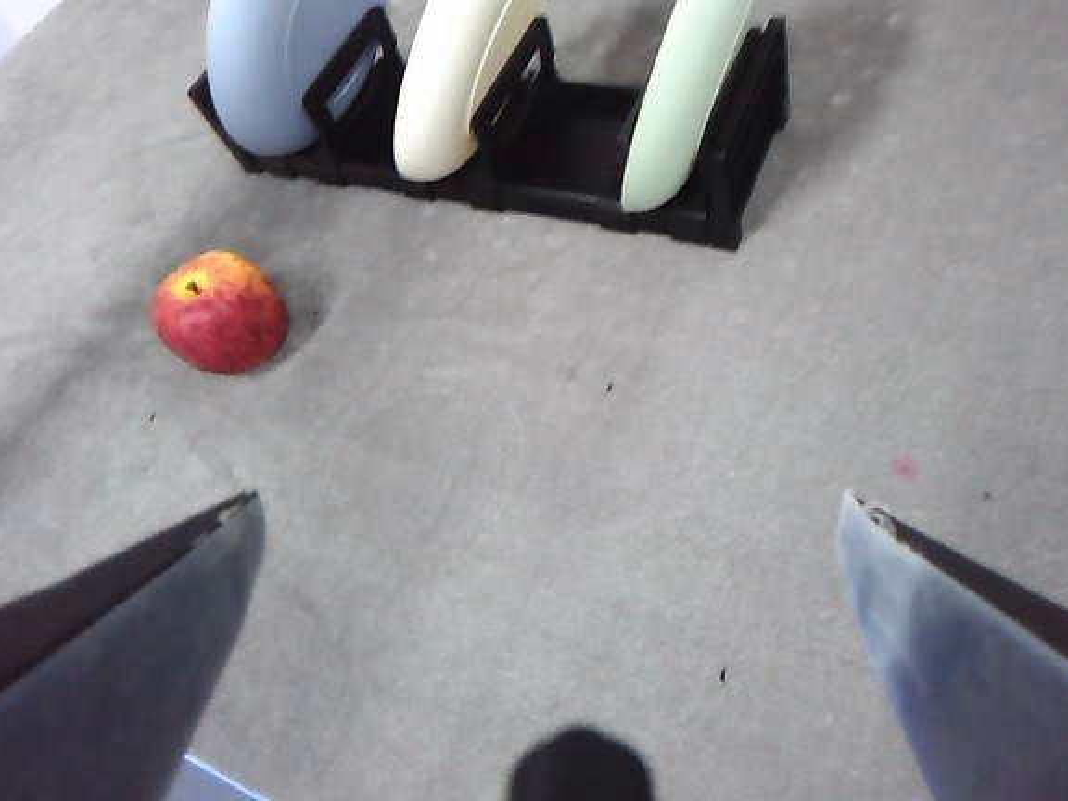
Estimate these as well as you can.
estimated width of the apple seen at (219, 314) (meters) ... 0.074
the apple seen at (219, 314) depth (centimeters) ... 49.6
